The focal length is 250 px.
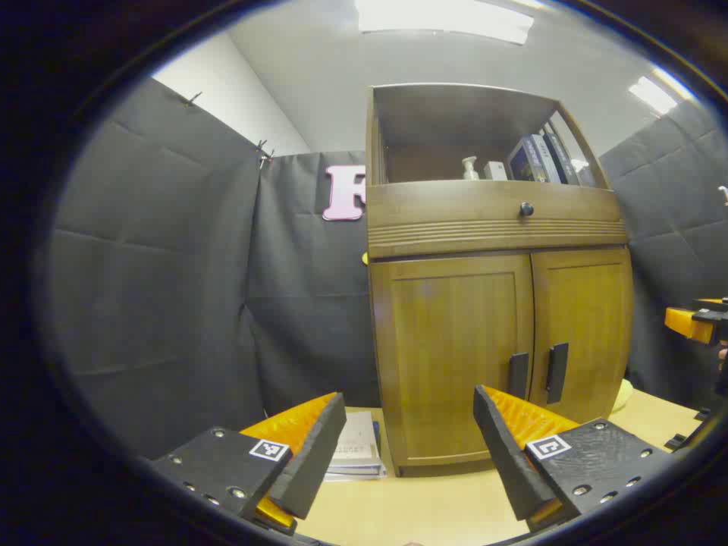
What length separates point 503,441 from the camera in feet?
0.204

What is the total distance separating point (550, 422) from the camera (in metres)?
0.064

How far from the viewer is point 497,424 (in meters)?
0.076

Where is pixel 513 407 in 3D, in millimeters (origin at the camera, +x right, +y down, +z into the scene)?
(72, 79, 88)

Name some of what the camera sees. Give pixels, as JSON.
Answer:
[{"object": "wooden double-door shoe cabinet", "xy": [498, 304]}, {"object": "round knob", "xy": [527, 208]}, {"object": "light table", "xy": [414, 507]}]

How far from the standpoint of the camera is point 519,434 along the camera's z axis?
6.4cm

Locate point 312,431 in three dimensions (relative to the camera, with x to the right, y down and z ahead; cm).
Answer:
(-2.8, 8.2, 8.8)

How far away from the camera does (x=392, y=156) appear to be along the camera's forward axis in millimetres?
665

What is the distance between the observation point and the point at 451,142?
641 millimetres

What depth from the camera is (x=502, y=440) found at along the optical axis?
0.208ft

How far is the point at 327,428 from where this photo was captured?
0.100m
